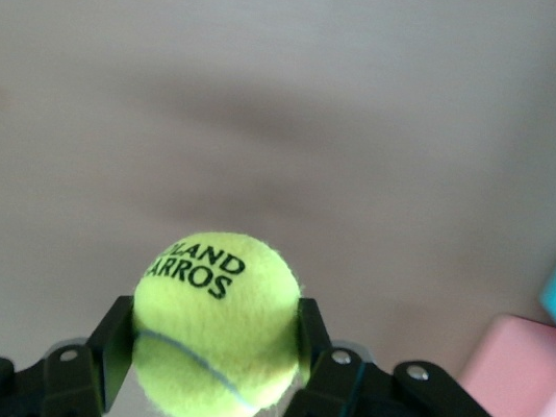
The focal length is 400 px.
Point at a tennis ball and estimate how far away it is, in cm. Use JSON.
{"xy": [217, 299], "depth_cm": 12.5}
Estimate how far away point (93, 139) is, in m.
0.373
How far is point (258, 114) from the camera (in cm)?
35.9
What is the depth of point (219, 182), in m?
0.380
